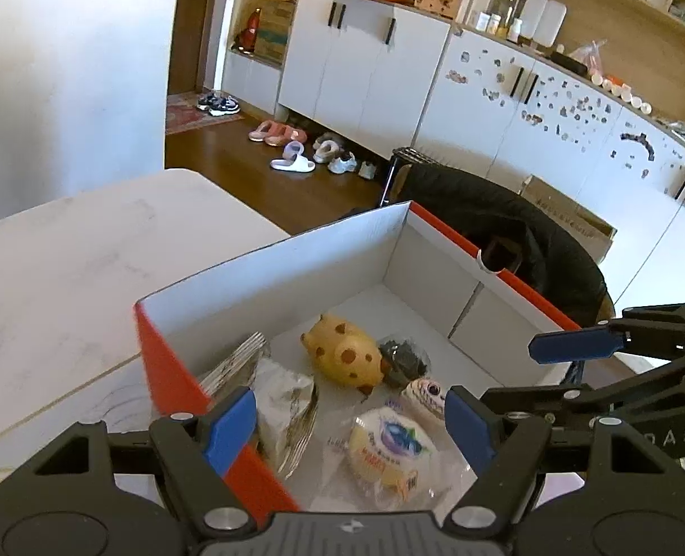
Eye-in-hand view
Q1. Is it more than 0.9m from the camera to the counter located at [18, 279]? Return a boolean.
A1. False

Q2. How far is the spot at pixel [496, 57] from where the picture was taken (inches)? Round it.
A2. 61in

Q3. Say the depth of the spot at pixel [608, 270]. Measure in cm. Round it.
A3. 159cm

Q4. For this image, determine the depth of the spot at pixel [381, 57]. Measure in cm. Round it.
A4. 190cm

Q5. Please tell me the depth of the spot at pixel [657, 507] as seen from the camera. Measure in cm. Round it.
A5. 5cm

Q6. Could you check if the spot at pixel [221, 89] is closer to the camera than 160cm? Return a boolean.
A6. False

